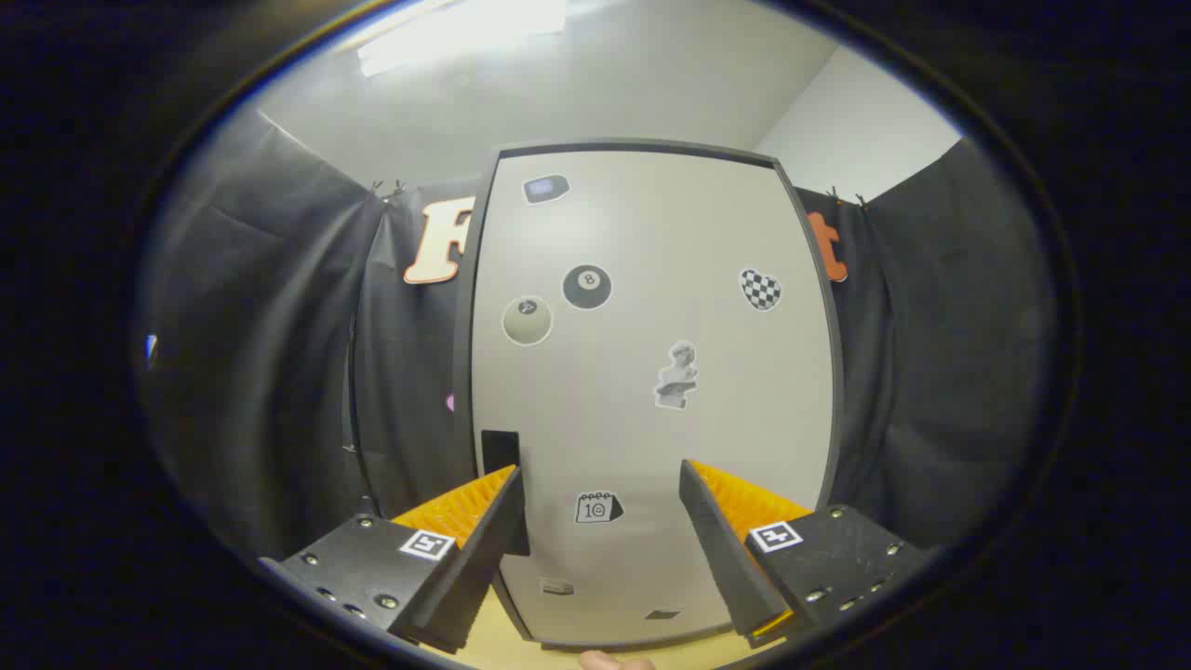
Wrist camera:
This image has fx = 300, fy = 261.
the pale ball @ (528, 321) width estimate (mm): 43
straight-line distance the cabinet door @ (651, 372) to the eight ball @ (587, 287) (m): 0.097
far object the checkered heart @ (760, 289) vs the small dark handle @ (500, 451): checkered heart
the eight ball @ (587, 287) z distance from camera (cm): 25.0
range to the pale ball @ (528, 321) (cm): 24.6
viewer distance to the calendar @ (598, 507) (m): 0.225
